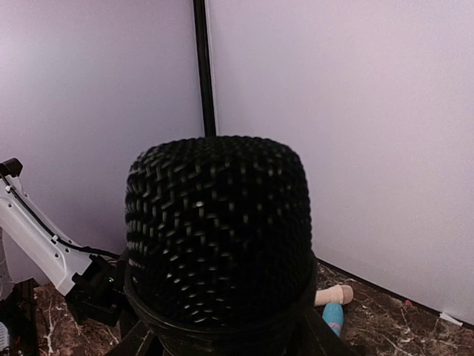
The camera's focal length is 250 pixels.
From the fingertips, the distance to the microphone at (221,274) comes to 4.9 cm.
